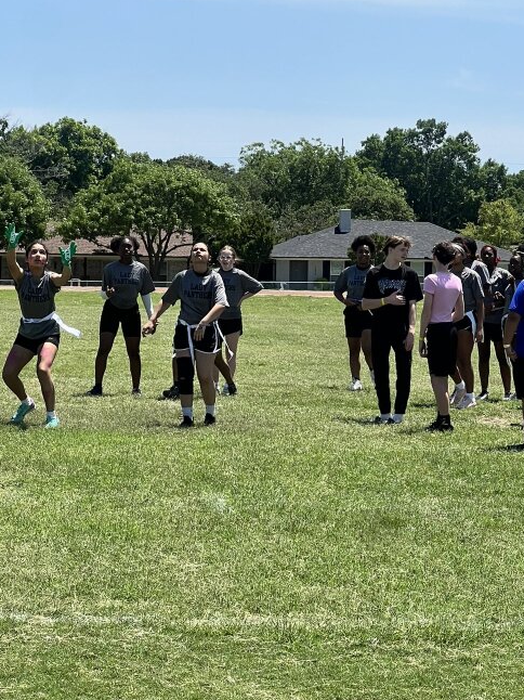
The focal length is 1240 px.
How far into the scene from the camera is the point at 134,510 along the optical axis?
9207 mm

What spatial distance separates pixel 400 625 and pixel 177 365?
24.4ft

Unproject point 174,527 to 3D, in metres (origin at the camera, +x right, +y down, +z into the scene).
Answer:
(-0.62, 1.25, 8.72)

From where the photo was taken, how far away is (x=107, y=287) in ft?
51.1

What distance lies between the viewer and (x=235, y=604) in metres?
6.97

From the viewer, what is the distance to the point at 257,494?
9.75 metres

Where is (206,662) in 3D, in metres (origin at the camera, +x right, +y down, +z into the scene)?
(-0.27, 1.53, 6.02)

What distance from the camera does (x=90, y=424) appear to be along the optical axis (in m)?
13.5

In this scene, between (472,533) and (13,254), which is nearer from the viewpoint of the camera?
(472,533)

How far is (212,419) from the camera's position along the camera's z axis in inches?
535

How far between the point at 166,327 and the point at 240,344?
19.8 ft

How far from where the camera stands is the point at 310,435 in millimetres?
12847

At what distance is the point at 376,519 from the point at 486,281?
7.66 m

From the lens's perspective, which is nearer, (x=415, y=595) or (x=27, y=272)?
(x=415, y=595)

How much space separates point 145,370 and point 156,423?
746 cm

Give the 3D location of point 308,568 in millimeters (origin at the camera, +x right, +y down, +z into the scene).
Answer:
(289, 1371, 7731)

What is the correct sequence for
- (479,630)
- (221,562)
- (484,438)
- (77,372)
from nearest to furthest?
1. (479,630)
2. (221,562)
3. (484,438)
4. (77,372)

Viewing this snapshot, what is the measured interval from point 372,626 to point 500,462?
15.8 feet

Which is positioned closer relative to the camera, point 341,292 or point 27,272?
point 27,272

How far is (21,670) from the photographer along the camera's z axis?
19.3ft

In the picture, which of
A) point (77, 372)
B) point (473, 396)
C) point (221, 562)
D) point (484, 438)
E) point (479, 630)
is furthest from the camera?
point (77, 372)

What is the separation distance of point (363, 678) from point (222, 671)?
0.68m

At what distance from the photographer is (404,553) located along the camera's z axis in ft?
26.5
